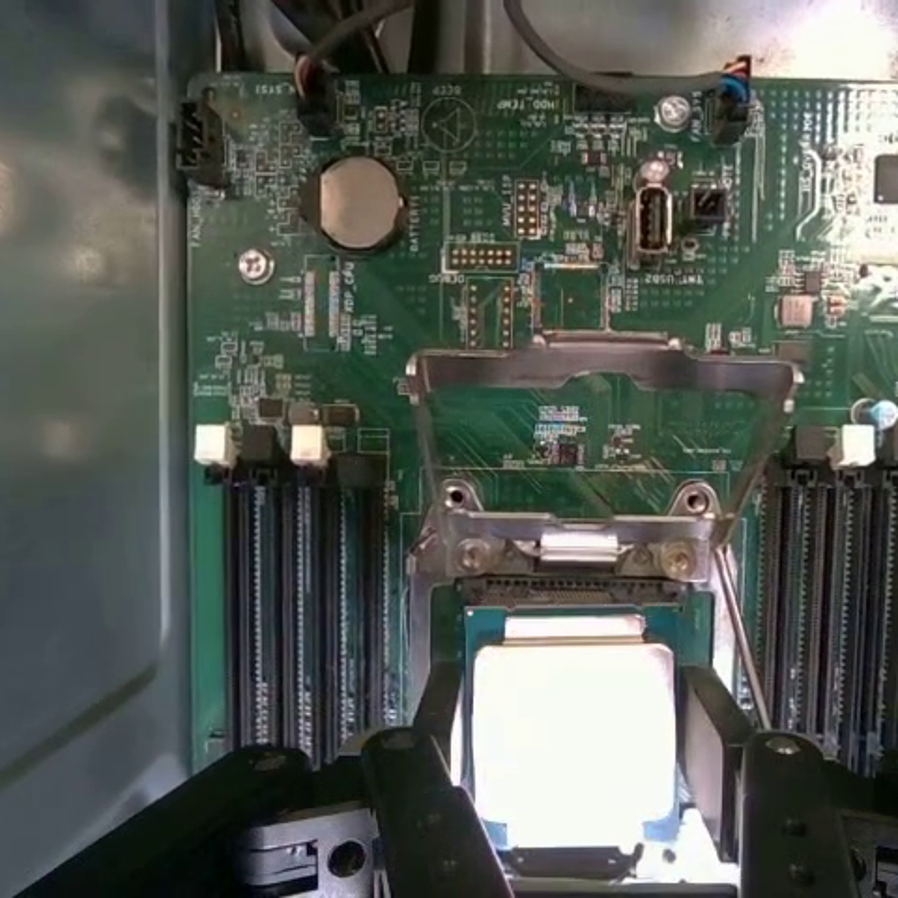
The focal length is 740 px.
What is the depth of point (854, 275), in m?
0.168
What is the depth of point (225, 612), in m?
0.172
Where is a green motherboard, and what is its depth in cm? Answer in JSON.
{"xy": [388, 318], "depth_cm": 17.0}
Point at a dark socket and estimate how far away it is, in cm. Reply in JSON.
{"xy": [575, 593], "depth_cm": 16.5}
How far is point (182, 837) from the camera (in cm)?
8.2
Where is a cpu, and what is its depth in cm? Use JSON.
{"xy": [575, 747], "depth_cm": 13.7}
